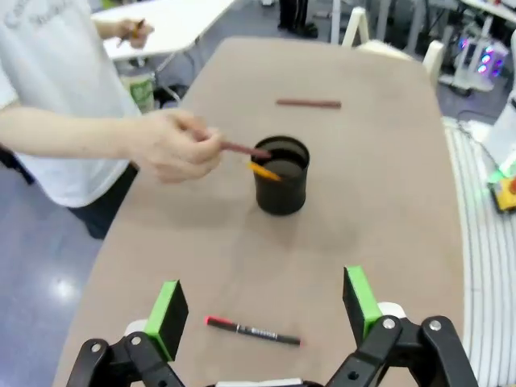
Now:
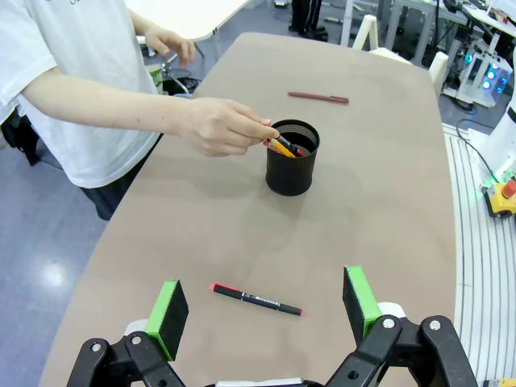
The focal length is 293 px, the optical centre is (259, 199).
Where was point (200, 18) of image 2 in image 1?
[182, 26]
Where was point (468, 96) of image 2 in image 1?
[465, 81]
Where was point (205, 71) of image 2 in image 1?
[193, 79]
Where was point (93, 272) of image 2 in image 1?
[85, 308]
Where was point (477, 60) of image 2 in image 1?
[471, 44]
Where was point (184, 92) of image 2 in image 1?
[174, 100]
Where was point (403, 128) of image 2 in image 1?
[401, 129]
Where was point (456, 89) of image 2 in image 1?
[452, 75]
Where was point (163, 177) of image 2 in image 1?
[149, 204]
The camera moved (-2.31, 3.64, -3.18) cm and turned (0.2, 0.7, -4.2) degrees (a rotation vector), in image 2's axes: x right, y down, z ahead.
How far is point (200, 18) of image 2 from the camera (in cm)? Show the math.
In image 1: (182, 26)
Lens distortion: too large to triangulate
Depth by eye: about 92.7 cm
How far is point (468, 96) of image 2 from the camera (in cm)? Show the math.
In image 1: (465, 81)
Lens distortion: too large to triangulate
Depth by eye: about 207.4 cm
